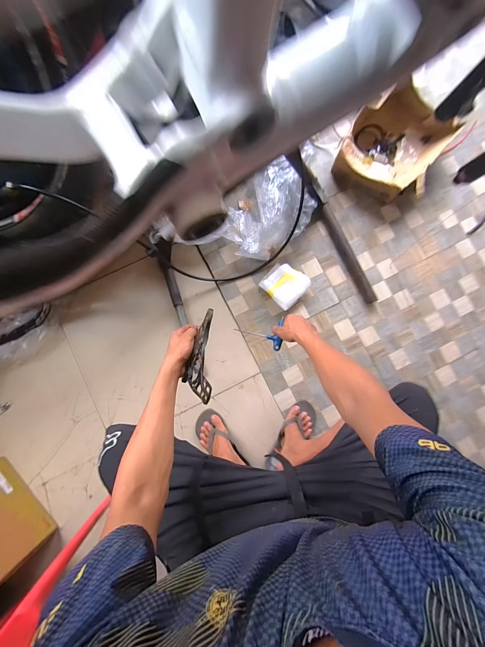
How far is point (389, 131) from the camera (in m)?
0.956
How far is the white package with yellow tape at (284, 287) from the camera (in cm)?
98.8
